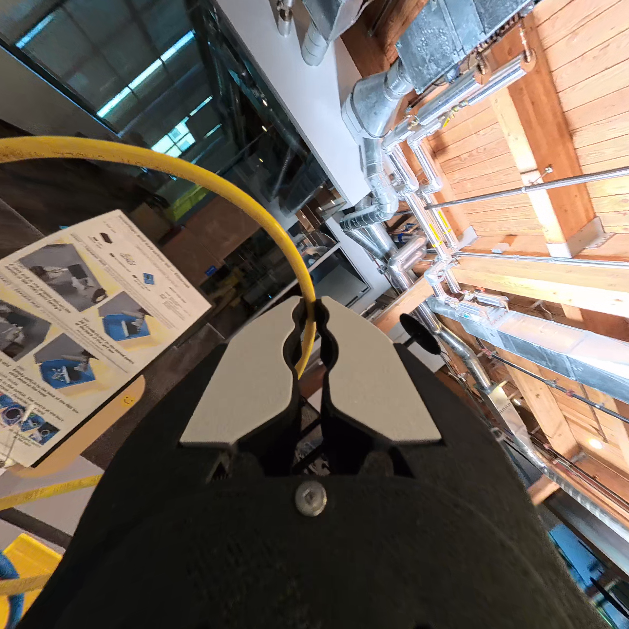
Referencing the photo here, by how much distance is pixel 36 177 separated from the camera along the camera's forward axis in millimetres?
2984

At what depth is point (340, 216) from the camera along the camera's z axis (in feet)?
13.203

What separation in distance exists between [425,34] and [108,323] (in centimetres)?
204.8

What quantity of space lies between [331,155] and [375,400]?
2.991 m

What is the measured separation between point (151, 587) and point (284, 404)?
0.040 m

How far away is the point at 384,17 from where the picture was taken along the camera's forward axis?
2226 mm

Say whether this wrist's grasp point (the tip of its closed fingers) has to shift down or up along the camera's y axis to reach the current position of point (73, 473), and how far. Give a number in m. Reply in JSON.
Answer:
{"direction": "down", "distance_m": 0.387}

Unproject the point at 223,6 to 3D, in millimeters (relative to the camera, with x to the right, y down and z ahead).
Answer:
(-738, -2497, 2141)

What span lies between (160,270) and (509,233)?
3262mm

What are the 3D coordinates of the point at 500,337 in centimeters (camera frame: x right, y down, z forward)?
(181.3, 22.2, 256.9)

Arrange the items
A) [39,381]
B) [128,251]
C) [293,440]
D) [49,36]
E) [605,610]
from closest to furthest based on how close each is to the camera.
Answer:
1. [293,440]
2. [39,381]
3. [128,251]
4. [49,36]
5. [605,610]

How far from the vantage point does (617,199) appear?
5.866 feet

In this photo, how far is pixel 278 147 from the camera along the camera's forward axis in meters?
4.934

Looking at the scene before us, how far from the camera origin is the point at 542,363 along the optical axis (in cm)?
229.9

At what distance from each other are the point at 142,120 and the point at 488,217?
19.911 feet

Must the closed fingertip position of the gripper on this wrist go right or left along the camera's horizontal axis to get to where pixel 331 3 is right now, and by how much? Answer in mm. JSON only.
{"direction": "right", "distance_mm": 109}

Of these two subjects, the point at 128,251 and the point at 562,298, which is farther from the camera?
the point at 562,298

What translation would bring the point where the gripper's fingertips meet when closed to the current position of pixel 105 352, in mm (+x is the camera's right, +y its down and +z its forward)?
(-397, 80, 358)

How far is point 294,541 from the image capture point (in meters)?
0.045

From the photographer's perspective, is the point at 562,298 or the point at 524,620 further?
the point at 562,298

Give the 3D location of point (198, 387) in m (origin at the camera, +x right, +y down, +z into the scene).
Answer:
(-0.035, 0.022, 0.078)

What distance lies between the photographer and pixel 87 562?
0.045 m

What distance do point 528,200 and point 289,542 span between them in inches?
122.52

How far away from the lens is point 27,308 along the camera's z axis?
453 millimetres

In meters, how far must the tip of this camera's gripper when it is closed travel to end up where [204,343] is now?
3.744

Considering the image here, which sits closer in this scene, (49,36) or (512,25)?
(512,25)

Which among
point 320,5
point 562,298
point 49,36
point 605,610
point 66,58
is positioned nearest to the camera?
point 320,5
